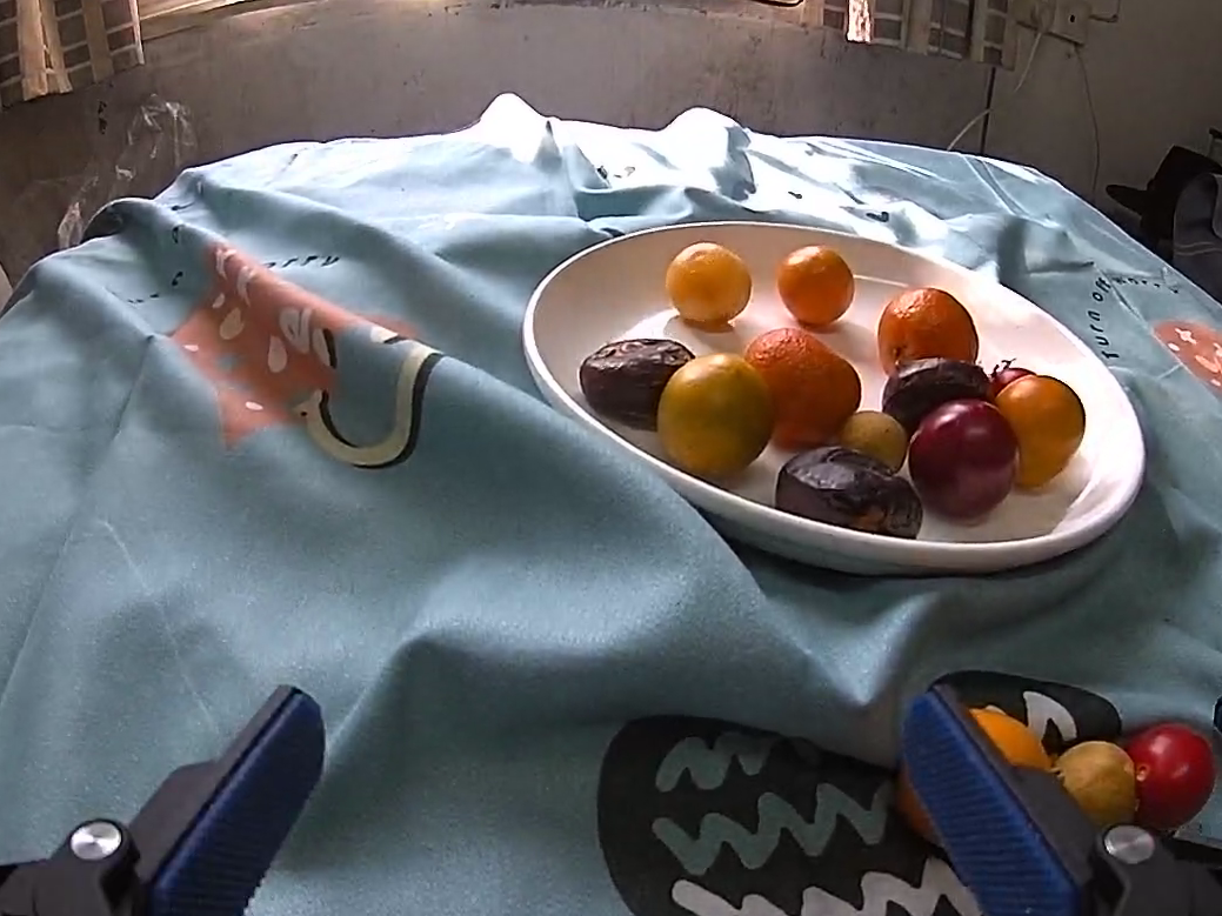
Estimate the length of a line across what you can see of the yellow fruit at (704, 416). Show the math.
True size: about 3.7 cm
Endpoints: (658, 416), (773, 416)
Size in the image = 773 - 658 = 115 px
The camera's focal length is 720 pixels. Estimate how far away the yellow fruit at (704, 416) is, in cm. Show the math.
Distance from the camera = focal length * true size / size in the image = 720 * 3.7 / 115 = 23.2 cm
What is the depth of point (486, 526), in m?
0.206
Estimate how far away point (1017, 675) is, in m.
0.179
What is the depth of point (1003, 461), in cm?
21.2
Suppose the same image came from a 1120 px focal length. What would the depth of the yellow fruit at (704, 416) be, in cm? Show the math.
Distance from the camera = focal length * true size / size in the image = 1120 * 3.7 / 115 = 36.0 cm
